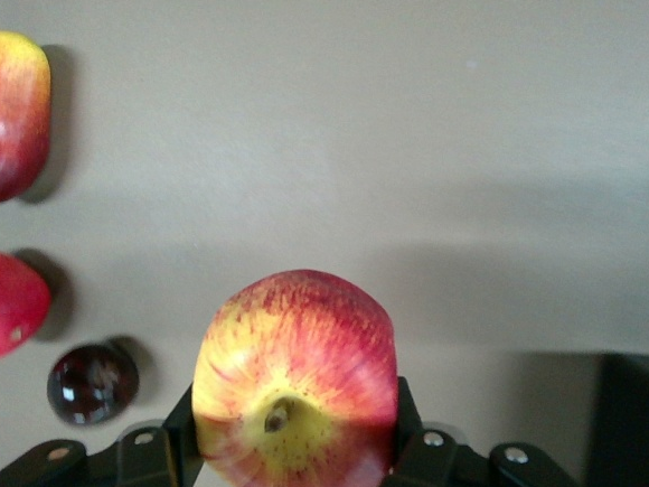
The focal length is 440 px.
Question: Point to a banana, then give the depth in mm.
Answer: no banana in this image

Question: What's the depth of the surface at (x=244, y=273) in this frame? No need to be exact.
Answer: 326 millimetres

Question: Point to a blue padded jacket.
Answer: not in frame

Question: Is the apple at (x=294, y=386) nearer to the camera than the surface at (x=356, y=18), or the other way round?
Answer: the apple at (x=294, y=386)

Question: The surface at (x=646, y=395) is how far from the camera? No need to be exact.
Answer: 253 millimetres

